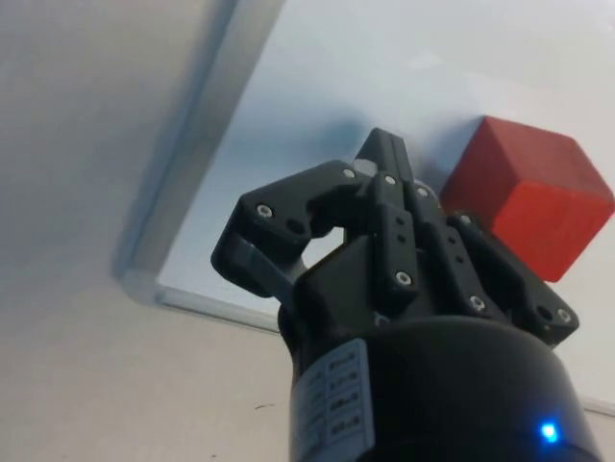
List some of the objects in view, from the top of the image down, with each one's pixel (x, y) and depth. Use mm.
1. white board: [327, 73], 248 mm
2. red cube: [537, 191], 230 mm

